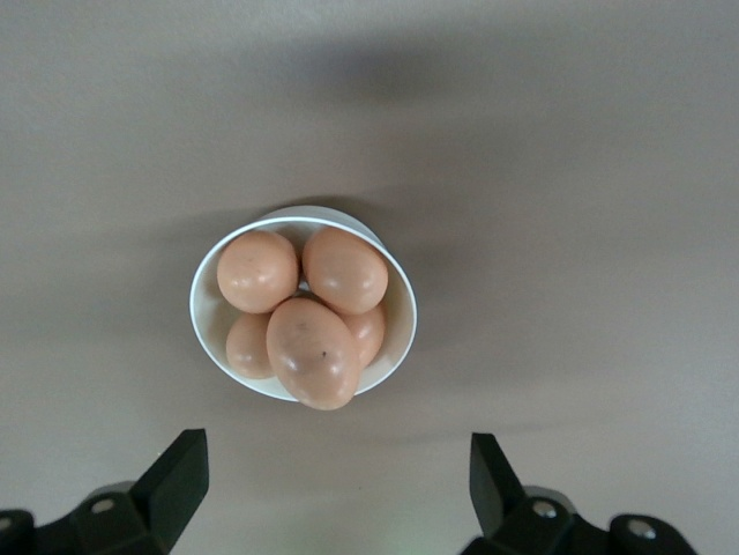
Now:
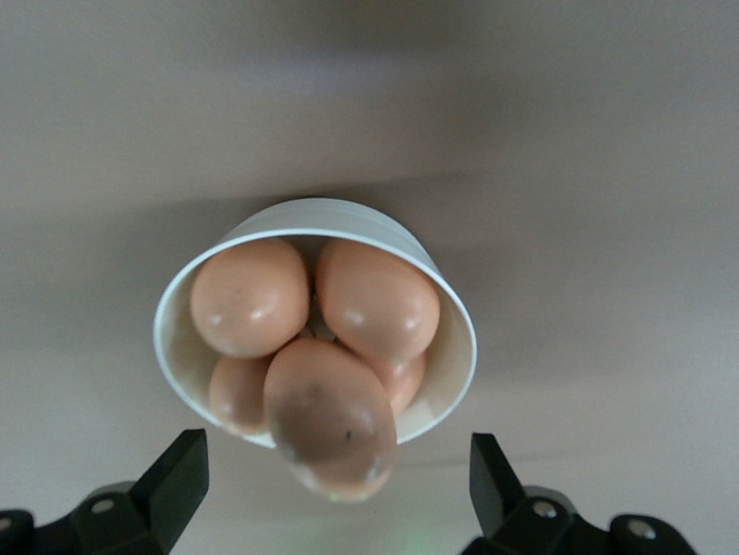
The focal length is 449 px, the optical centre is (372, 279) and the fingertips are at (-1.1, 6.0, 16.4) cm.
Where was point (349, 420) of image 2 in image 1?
[324, 344]
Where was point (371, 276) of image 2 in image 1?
[339, 252]
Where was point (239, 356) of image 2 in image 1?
[250, 311]
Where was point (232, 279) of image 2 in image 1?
[246, 252]
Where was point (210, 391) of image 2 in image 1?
[227, 348]
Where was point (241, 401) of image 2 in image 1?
[250, 351]
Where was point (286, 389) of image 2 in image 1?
[282, 328]
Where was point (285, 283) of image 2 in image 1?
[282, 259]
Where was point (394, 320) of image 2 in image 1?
[355, 282]
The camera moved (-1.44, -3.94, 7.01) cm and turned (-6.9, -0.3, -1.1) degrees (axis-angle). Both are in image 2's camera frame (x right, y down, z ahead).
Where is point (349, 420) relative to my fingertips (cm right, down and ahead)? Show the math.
In image 1: (324, 344)
Lens distortion: small
Corrected for the turn = (324, 344) rotated by (6.9, 0.3, 1.1) degrees = (326, 289)
Disparity in y = 289 − 420 = -131 px
Pixels from centre = 289 − 279 = 10 px
Depth = (focal length × move down − pixels from centre × move ahead) / disparity = (449 × (-3.94) − 10 × 7.01) / (-131) = (-1769.06 − 70.1) / (-131) = -1839.16 / (-131) = 14.0 cm
Right of the camera = (x − centre x) × depth / focal length = (349 − 372) × 14.0 / 449 = -0.7 cm
Down from the camera = (y − centre y) × depth / focal length = (420 − 279) × 14.0 / 449 = 4.4 cm
From the fingertips = (right, down, depth) − fingertips = (-0.7, 4.4, 14.0) − (-1.1, 6.0, 16.4) = (0.4, -1.6, -2.4) cm
Would closing now pinch that exact spot? no
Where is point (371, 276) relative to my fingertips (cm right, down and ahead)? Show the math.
In image 1: (339, 252)
Lens distortion: small
Corrected for the turn = (339, 252) rotated by (6.9, 0.3, 1.1) degrees = (342, 196)
Disparity in y = 196 − 276 = -80 px
Pixels from centre = 196 − 279 = -83 px
Depth = (focal length × move down − pixels from centre × move ahead) / disparity = (449 × (-3.94) − (-83) × 7.01) / (-80) = (-1769.06 − (-581.83)) / (-80) = -1187.23 / (-80) = 14.8 cm
Right of the camera = (x − centre x) × depth / focal length = (371 − 372) × 14.8 / 449 = 0.0 cm
Down from the camera = (y − centre y) × depth / focal length = (276 − 279) × 14.8 / 449 = -0.1 cm
From the fingertips = (right, down, depth) − fingertips = (0.0, -0.1, 14.8) − (-1.1, 6.0, 16.4) = (1.1, -6.1, -1.6) cm
Would closing now pinch that exact spot? no
